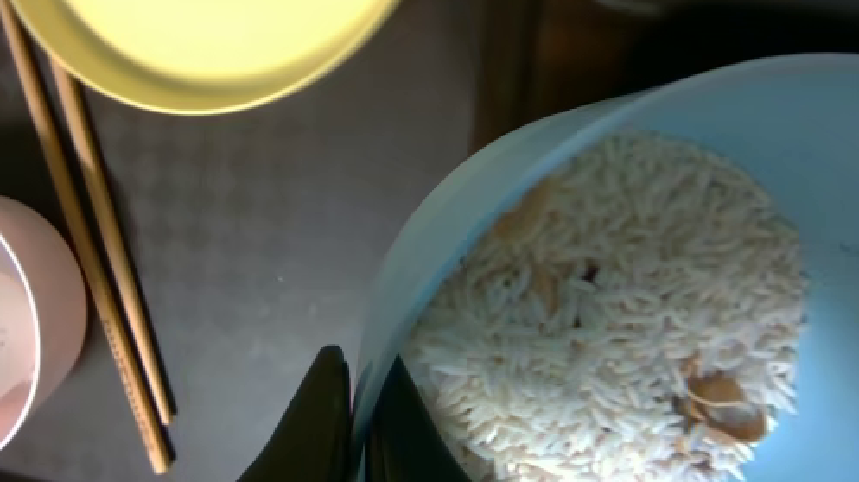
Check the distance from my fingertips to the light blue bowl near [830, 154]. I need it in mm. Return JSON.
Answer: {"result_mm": 92}
